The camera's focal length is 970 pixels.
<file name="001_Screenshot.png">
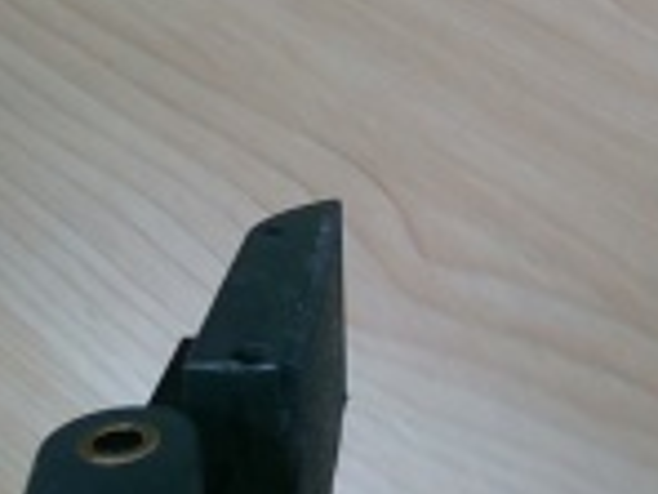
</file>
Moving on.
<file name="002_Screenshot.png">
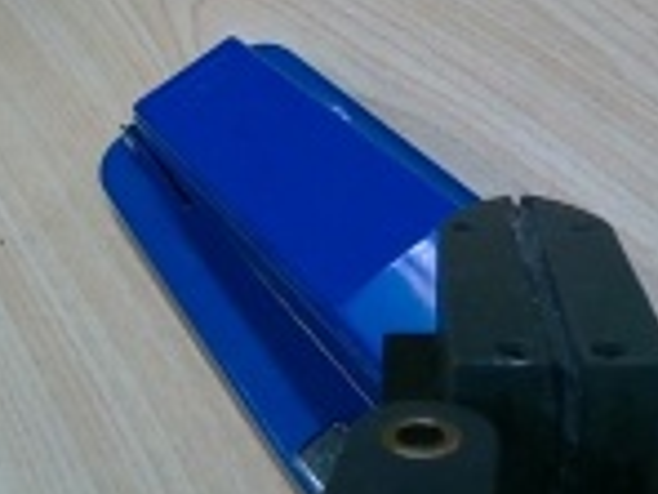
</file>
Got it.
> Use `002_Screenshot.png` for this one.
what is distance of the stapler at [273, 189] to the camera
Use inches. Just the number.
6.7
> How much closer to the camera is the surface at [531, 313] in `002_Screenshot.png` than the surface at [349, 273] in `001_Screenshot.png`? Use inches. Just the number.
5.8
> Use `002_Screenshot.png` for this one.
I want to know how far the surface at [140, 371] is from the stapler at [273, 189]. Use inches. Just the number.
1.8
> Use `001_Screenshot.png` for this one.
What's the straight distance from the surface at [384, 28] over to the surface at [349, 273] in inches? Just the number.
3.4
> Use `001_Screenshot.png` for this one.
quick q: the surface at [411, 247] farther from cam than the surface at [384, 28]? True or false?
False
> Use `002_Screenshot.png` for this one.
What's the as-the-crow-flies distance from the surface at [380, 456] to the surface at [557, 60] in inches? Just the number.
5.7
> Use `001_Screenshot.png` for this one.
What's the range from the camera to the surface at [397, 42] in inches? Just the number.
11.0
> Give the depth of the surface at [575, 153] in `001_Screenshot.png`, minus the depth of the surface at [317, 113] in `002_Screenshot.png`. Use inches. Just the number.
2.5
